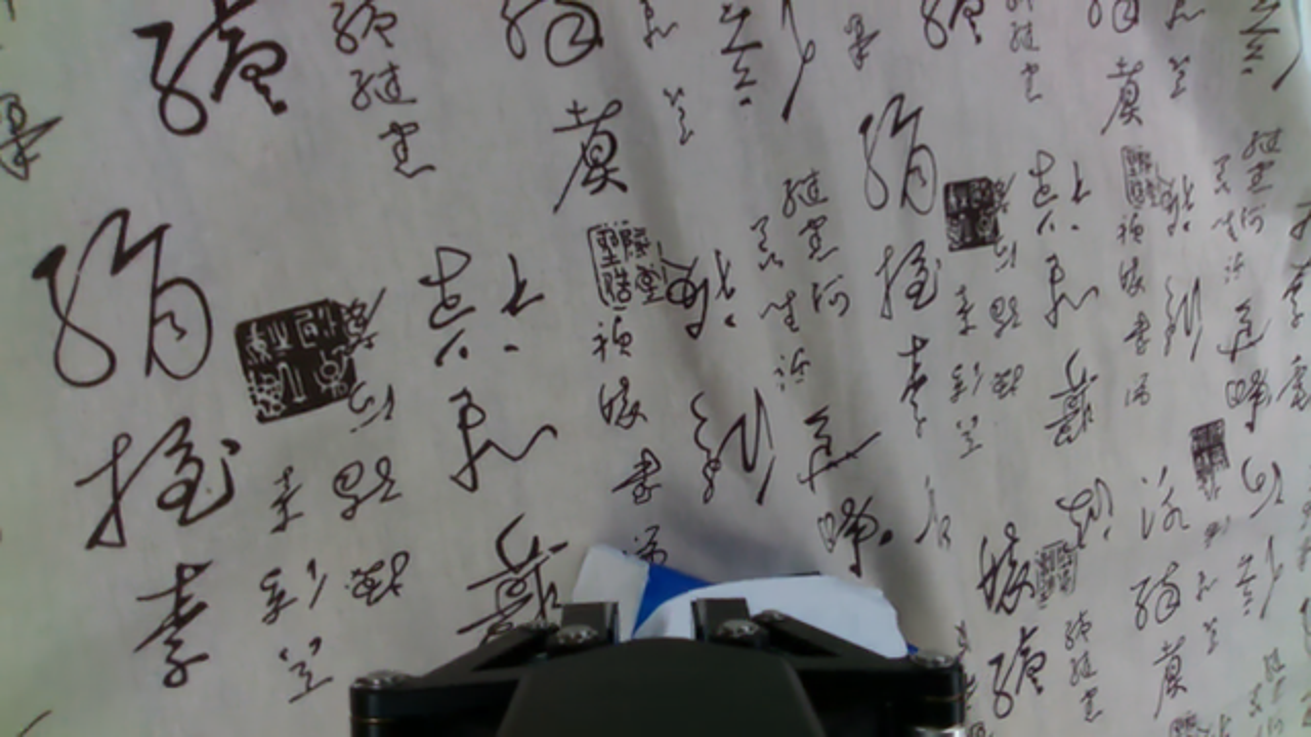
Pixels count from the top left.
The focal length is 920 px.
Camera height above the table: 0.296 m
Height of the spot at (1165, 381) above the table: 0.000 m
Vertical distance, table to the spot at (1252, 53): 0.021 m
